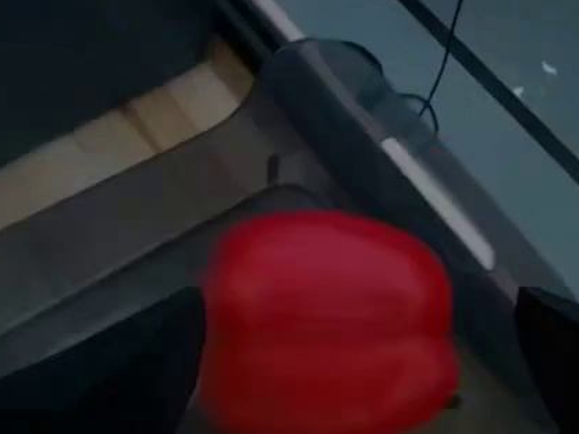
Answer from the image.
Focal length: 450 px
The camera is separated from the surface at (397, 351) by 12.2 cm.
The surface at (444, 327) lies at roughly 12.9 cm from the camera.
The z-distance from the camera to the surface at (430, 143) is 14.5 cm.
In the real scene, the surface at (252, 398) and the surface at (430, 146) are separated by 9.3 cm, point to point.
